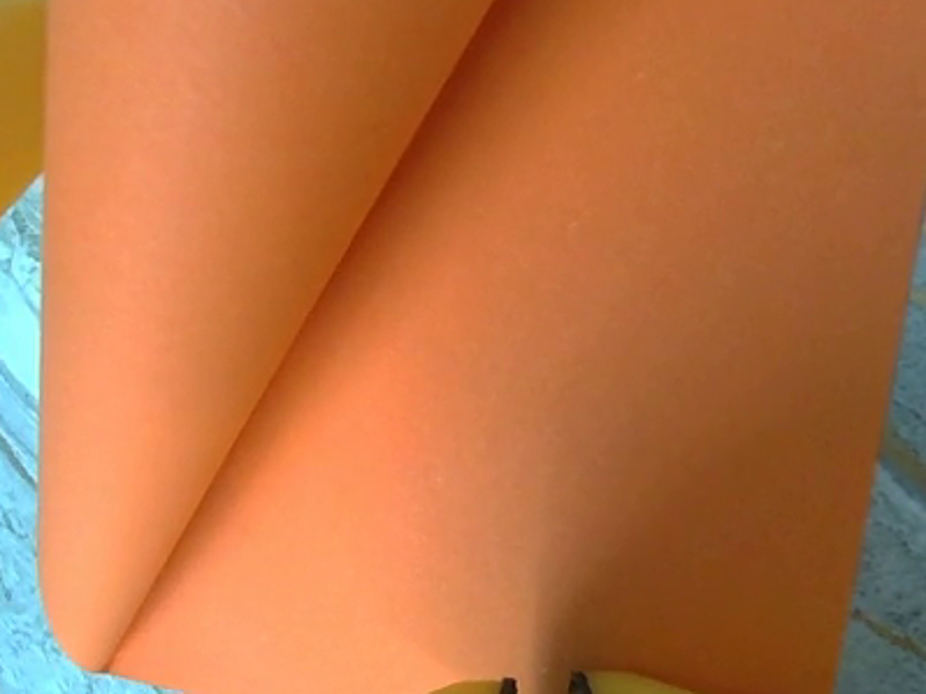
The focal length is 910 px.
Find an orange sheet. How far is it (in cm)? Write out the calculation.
Pixel: (544, 430)
Edge pixels: (45, 324), (895, 342)
Span in pixels = sqrt((895 - 45)**2 + (342 - 324)**2) = 850 px
True span ~ 7.7 cm
Distance = focal length * true span / span in pixels = 910 * 7.7 / 850 = 8.2 cm
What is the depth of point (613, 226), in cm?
7.7
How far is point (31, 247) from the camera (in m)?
0.127
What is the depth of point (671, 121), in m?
0.072
